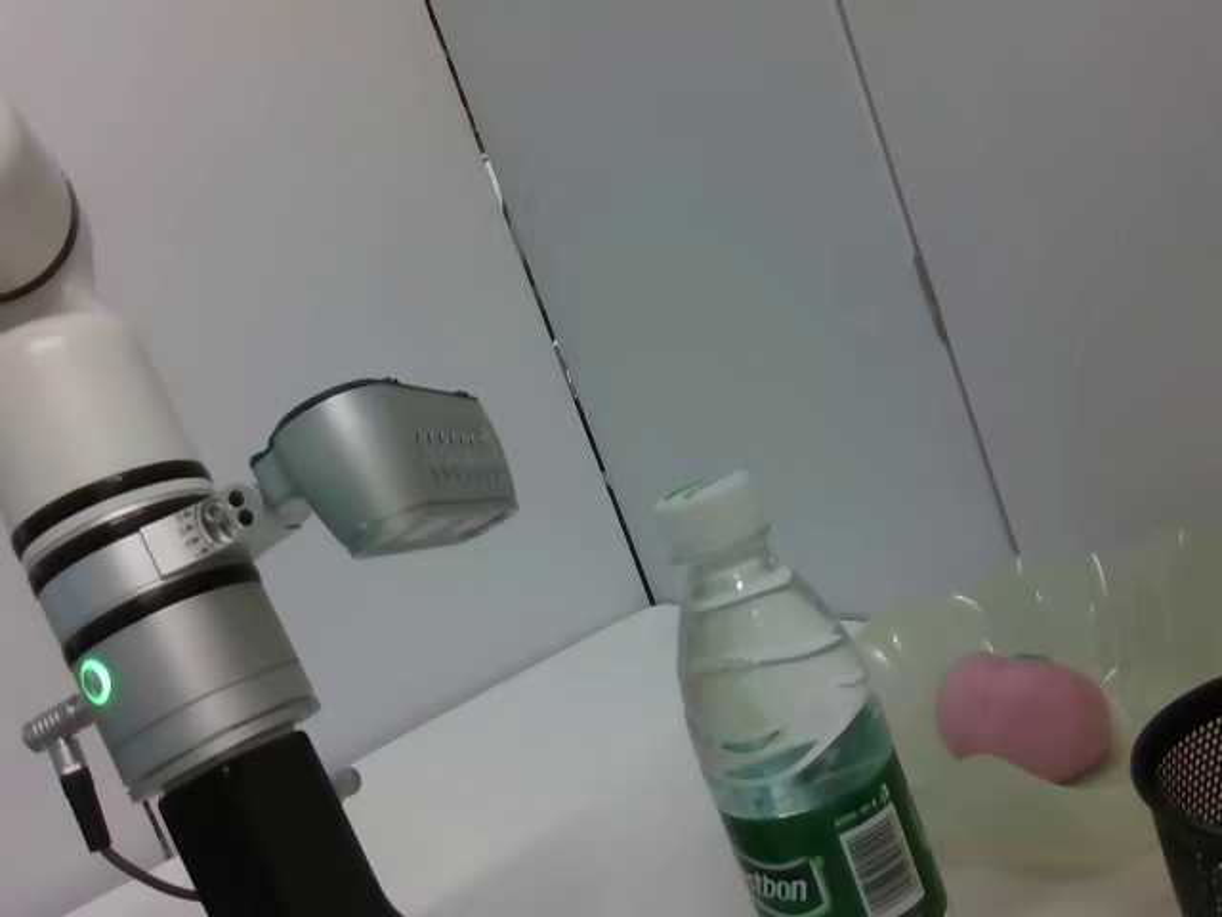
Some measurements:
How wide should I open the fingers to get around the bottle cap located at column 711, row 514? 2.9 cm
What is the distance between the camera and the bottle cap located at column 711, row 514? 34.4 cm
